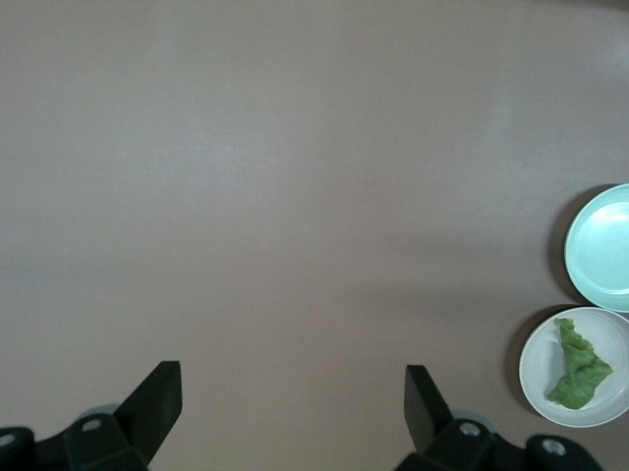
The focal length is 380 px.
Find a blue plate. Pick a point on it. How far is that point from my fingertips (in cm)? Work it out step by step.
Where the fingertips would meet: pixel (293, 383), depth ≈ 16.4 cm
Blue plate: pixel (597, 240), depth ≈ 58.1 cm
Forward = object depth - fingertip depth = 58.1 - 16.4 = 41.7 cm
Right of the fingertips ≈ 44.1 cm
Down from the fingertips ≈ -6.0 cm
Total distance = sqrt(forward^2 + right^2 + down^2) = sqrt(41.7^2 + 44.1^2 + (-6.0)^2) = 61.0 cm
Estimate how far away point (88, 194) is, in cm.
60.1
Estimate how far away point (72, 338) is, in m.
0.626
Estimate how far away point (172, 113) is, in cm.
58.5
